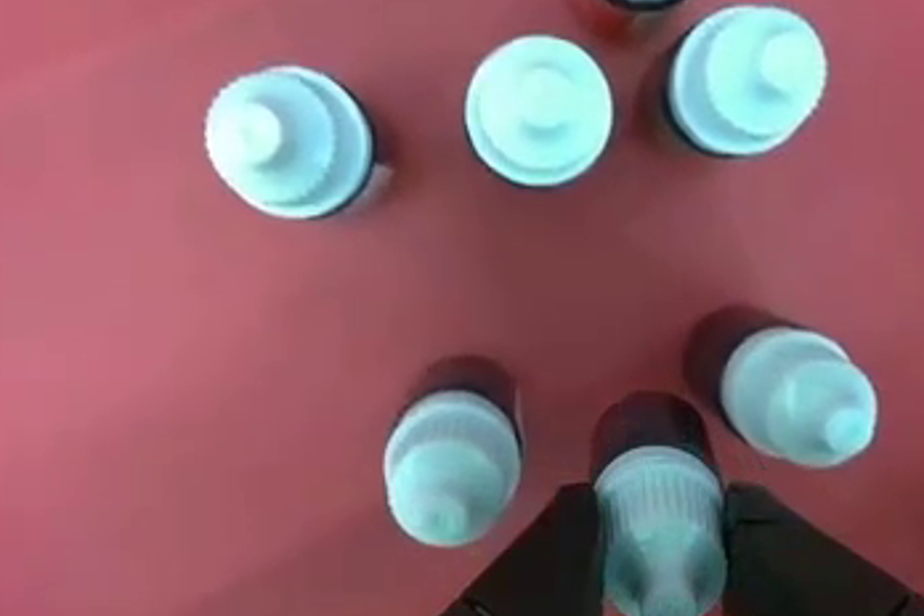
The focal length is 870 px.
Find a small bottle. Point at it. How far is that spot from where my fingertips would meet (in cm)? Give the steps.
Where the fingertips would meet: pixel (676, 534), depth ≈ 10.9 cm
Small bottle: pixel (293, 136), depth ≈ 9.2 cm
Ahead = object depth - fingertip depth = 9.2 - 10.9 = -1.7 cm
Right of the fingertips ≈ -4.3 cm
Down from the fingertips ≈ -4.5 cm
Distance = sqrt(ahead^2 + right^2 + down^2) = sqrt((-1.7)^2 + (-4.3)^2 + (-4.5)^2) = 6.5 cm
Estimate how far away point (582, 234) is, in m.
0.14
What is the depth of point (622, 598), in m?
0.10
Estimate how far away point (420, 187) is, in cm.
13.7
